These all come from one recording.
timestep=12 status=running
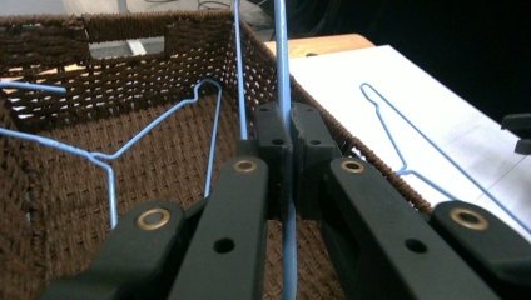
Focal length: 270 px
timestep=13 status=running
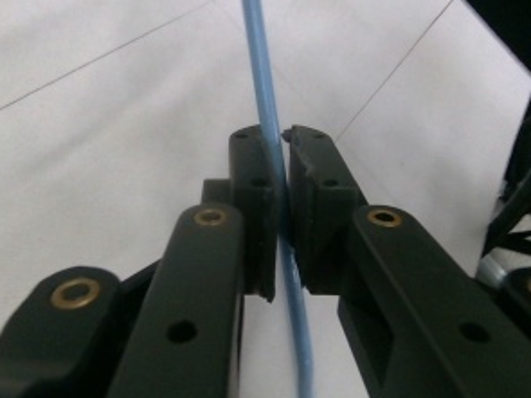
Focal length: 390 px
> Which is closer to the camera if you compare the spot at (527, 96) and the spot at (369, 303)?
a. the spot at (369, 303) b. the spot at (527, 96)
a
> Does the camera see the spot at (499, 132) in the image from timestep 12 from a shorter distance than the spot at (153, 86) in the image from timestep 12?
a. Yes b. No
b
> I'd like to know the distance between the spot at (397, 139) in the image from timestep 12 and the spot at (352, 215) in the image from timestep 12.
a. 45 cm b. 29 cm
a
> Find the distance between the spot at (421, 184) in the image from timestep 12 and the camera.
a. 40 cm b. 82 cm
a
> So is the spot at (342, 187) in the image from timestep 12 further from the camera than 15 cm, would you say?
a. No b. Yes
a
